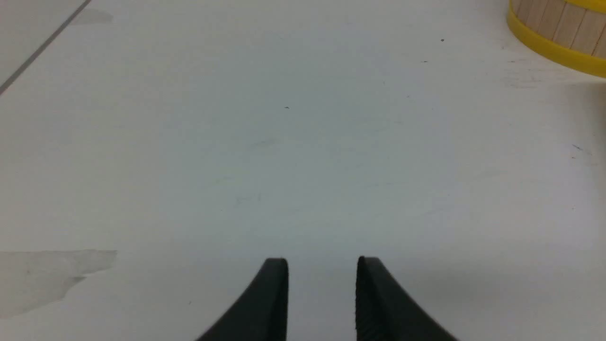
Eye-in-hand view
Prompt: how far is the spot at (493, 76) from the spot at (312, 166) in real life
Give it in centimetres. Tell me briefly.
Response: I get 19.9 cm.

Prompt: The spot at (169, 281) and the spot at (83, 16): how much farther off is the second one in centimetres? Tell me briefly.
Response: Depth difference is 28.3 cm.

Prompt: Find the distance between the spot at (493, 76) and the camera. Give it in centimetres. Tell me briefly.
Response: The camera is 38.7 cm from the spot at (493, 76).

Prompt: Quick one: depth of the spot at (250, 266) in centimetres? Tell me briefly.
Response: Looks like 25.0 cm.

Prompt: The spot at (312, 166) or the spot at (53, 276): which one is farther away from the camera? Tell me briefly.
Response: My answer is the spot at (312, 166).

Prompt: Given 51 cm, is the spot at (299, 285) nearer the camera than that? True or false?
Response: True

